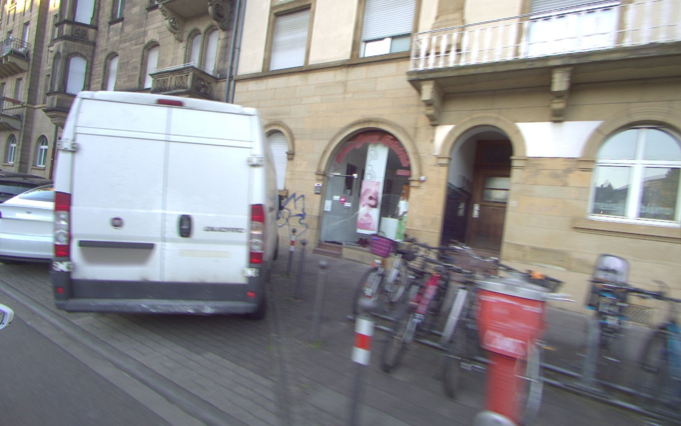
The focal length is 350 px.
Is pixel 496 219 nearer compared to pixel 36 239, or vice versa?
pixel 36 239

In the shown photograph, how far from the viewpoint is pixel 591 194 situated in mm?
6870

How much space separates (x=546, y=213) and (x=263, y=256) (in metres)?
6.08

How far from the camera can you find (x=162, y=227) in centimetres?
350

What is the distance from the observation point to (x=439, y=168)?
27.4 feet

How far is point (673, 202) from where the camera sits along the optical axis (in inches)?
300

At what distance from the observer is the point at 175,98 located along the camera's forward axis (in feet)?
11.7

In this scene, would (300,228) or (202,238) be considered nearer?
(202,238)

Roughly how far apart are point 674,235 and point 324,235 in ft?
25.5

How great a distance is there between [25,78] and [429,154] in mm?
27507

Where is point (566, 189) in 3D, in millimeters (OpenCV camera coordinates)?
(4474, -625, 6959)

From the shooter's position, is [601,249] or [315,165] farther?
[315,165]

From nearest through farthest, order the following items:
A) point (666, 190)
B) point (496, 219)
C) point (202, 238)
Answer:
point (202, 238) → point (666, 190) → point (496, 219)

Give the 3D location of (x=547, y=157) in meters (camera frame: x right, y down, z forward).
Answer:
(4.21, -1.28, 7.18)

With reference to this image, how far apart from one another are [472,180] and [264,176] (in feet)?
27.7

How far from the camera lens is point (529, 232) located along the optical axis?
23.9 ft

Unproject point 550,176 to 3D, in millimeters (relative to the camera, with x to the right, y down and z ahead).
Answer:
(4251, -890, 7132)

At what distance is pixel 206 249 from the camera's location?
360 centimetres

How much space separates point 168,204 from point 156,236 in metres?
0.33

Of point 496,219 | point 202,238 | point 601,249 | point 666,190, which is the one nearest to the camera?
point 202,238

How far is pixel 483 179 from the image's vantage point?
10.4 m

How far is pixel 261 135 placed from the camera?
367 centimetres

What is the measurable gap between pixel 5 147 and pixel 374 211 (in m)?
28.0
